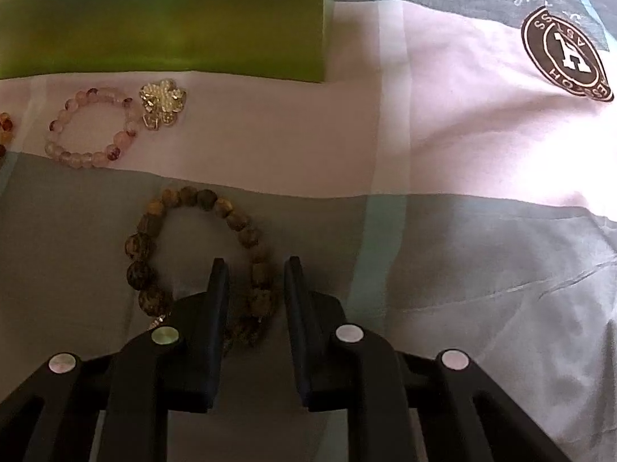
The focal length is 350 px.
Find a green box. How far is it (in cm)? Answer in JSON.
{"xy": [221, 9], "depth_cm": 13.0}
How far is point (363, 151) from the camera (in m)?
0.14
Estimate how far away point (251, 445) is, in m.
0.10
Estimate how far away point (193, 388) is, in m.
0.07
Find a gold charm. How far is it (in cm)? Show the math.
Location: (161, 99)
Opposite edges: (144, 109), (186, 97)
Size in pixels = √((186 - 144)² + (109 - 97)²) = 44 px
Physical size ≈ 2.1 cm
Depth = focal length · physical size / size in pixels = 350 · 2.1 / 44 = 16.7 cm
